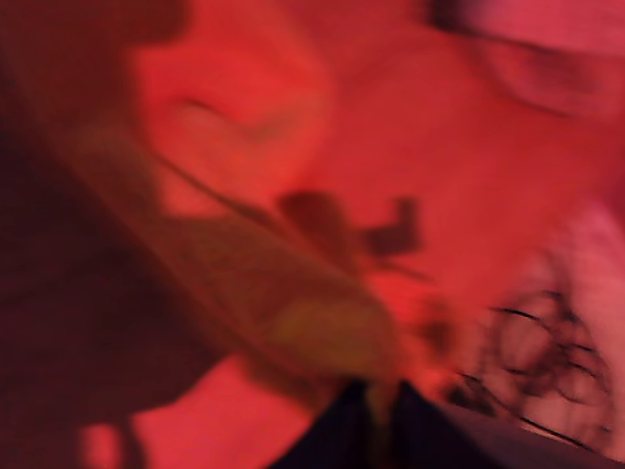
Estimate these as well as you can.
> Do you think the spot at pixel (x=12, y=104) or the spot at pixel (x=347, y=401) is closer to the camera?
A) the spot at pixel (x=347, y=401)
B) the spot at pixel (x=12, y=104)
A)
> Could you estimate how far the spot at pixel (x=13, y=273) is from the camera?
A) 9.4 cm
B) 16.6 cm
B)
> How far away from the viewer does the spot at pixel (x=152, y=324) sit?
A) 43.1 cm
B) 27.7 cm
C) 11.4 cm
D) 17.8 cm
D)
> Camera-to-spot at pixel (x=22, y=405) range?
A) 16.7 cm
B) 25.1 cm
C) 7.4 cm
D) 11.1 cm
A)
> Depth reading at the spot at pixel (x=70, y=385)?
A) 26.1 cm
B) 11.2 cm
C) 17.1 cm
C)
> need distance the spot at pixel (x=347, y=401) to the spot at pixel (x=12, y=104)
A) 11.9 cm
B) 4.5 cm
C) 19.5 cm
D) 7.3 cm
A)
